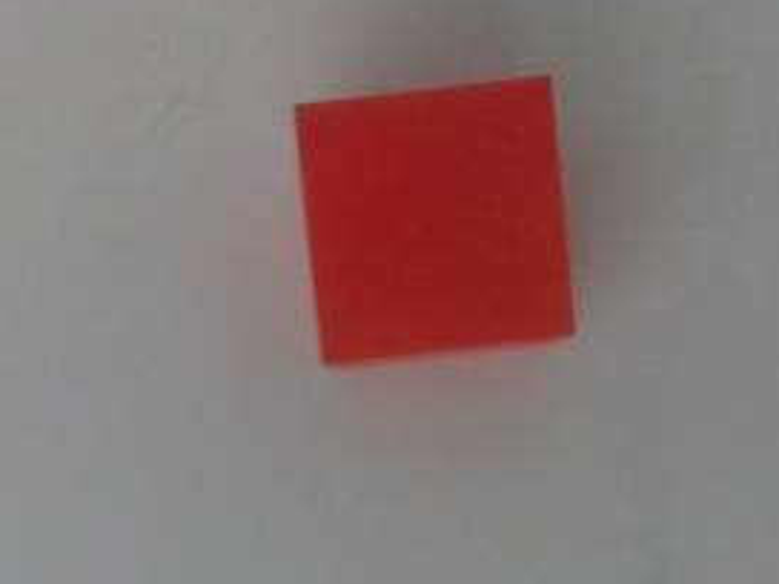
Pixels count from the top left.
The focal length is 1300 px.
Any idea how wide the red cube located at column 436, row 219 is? Just about 5 cm.
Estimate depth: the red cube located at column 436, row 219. I'd say 24 cm.
